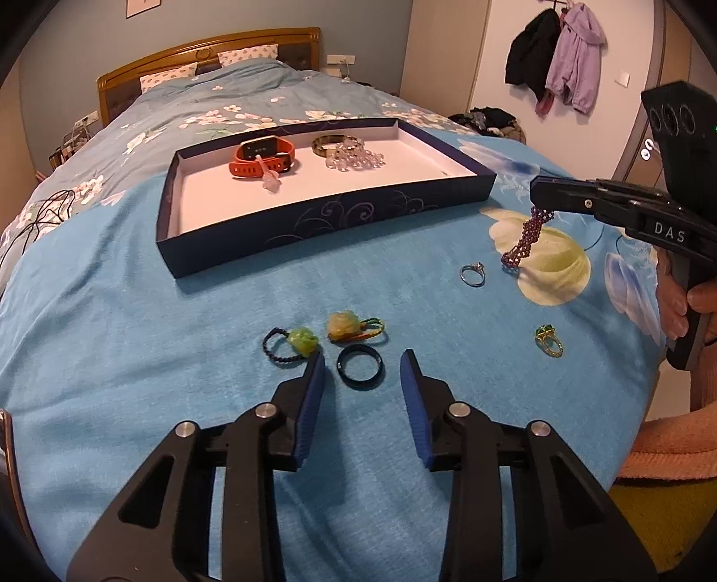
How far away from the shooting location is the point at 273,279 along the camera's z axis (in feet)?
0.536

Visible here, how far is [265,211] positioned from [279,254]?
0.032 meters

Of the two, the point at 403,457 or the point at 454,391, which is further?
the point at 454,391

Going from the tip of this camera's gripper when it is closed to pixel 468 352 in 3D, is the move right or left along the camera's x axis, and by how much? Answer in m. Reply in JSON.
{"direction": "right", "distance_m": 0.059}

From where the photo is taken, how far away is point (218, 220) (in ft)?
0.649

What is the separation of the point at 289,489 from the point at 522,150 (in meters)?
0.626

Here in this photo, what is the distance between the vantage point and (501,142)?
460mm

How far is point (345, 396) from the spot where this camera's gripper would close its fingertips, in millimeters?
19

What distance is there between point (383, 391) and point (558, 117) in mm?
1830

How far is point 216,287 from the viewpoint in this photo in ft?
0.506

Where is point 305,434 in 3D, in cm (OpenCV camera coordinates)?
(-1.8, 4.6, 7.7)

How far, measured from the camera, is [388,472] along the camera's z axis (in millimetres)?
98

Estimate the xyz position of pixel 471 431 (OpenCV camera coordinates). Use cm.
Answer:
(3.1, 4.1, 6.7)

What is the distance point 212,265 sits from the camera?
16.4 cm

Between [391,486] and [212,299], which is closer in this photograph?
[391,486]

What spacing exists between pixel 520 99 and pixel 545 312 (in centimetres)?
187.1

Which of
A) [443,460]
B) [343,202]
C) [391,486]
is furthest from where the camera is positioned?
[343,202]

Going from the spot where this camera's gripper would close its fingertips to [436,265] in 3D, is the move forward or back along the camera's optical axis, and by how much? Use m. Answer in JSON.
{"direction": "forward", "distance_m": 0.055}

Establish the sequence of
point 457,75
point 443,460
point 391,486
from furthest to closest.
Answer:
point 457,75, point 391,486, point 443,460

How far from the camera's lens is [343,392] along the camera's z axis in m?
0.122

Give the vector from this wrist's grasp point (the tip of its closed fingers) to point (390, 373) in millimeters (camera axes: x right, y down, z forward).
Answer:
(14, 7, 0)

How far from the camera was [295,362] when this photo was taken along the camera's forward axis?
129 mm

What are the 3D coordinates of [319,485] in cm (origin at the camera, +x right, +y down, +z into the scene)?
(-1.8, 8.1, 9.2)

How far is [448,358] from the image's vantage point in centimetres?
13.9

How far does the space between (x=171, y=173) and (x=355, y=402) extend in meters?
0.258

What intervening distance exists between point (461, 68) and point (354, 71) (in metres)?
0.957

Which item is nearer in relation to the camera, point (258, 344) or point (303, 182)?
point (258, 344)
